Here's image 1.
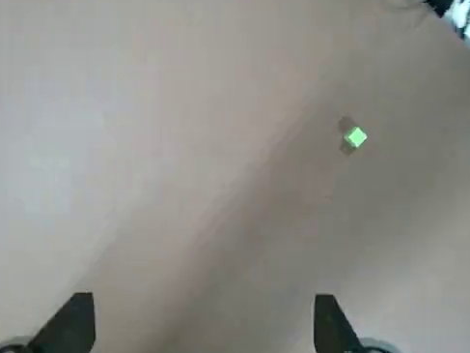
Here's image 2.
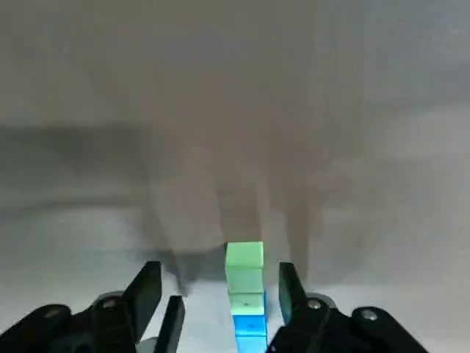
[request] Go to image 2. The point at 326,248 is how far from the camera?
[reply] 15.8 cm.
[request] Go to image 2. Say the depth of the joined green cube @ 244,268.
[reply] 14.3 cm from the camera.
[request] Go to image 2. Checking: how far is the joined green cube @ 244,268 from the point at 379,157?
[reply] Roughly 8.3 cm.
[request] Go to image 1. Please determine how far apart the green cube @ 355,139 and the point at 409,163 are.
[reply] It comes to 10.3 cm.
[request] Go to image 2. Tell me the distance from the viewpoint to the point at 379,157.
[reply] Its depth is about 13.1 cm.
